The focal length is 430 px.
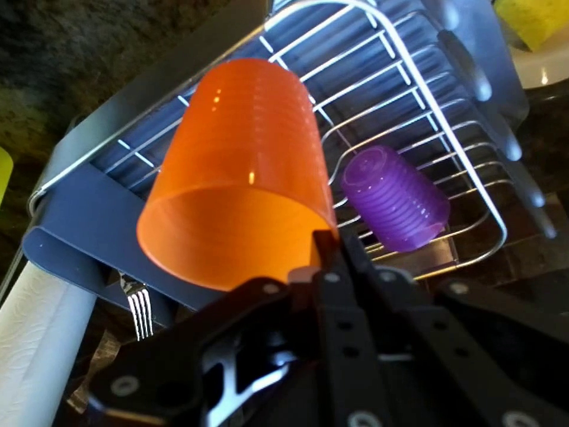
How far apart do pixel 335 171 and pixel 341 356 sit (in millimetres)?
327

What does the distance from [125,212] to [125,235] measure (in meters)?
0.03

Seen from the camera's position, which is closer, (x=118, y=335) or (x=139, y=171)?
(x=139, y=171)

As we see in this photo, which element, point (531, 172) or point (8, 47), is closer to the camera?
point (8, 47)

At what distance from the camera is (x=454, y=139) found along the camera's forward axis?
0.32m

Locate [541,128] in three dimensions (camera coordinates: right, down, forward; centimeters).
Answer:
(25.8, -8.5, 46.0)

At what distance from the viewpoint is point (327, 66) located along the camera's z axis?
1.144ft

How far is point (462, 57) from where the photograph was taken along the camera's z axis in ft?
0.86

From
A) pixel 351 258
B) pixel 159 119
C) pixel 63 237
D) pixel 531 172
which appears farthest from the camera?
pixel 531 172

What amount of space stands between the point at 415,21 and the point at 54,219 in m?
0.33

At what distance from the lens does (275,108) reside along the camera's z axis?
0.18 m

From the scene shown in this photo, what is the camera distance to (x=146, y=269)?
0.42 meters

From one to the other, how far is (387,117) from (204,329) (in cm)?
32.8

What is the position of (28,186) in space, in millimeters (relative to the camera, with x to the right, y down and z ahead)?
(-321, -34, 524)

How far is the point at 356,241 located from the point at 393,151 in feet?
0.81

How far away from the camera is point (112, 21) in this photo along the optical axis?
0.36 metres

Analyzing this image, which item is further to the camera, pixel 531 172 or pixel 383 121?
pixel 531 172

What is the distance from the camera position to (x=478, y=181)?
348mm

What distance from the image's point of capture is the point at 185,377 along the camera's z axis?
0.09m

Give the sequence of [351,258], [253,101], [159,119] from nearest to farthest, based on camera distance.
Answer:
[351,258] < [253,101] < [159,119]

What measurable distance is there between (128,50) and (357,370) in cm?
38.4

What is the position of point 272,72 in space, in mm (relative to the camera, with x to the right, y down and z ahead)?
(-5, -64, 198)

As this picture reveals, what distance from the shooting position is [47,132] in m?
0.46
